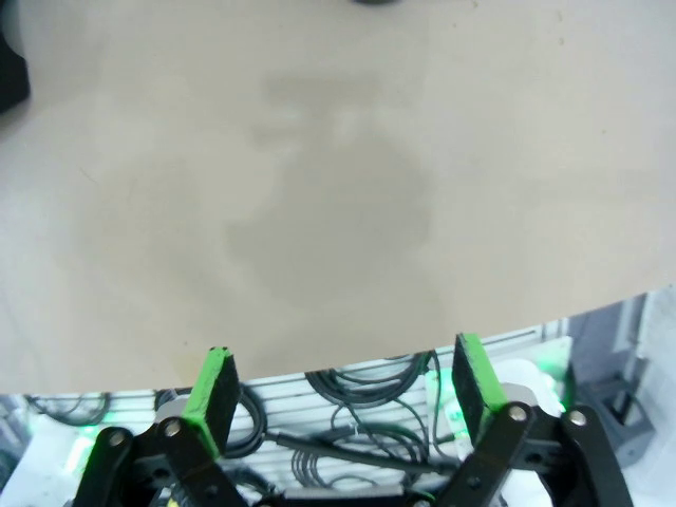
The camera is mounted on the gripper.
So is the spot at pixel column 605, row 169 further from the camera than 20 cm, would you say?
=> yes
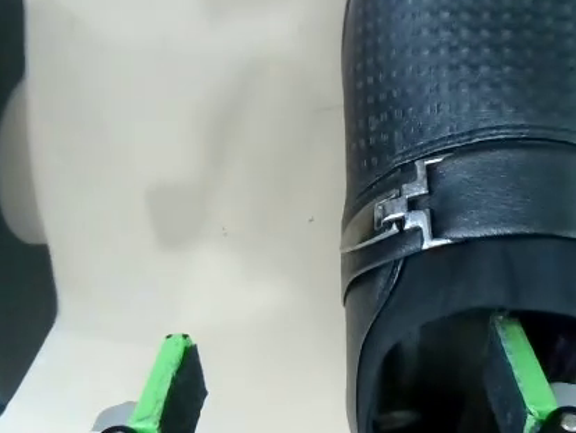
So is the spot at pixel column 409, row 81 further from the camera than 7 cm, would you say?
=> yes
